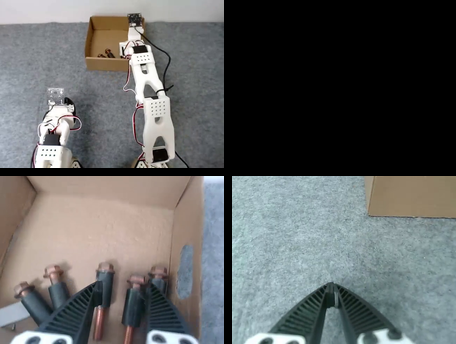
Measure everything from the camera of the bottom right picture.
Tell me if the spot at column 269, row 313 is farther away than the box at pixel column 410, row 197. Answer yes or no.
no
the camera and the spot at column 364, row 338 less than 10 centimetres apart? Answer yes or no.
yes
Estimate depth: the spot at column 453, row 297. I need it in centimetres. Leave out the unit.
17.4
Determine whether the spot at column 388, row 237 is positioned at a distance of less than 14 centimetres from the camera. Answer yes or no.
no
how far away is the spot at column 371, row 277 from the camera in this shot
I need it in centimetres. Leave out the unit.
18.6
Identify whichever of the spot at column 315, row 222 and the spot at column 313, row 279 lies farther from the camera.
spot at column 315, row 222
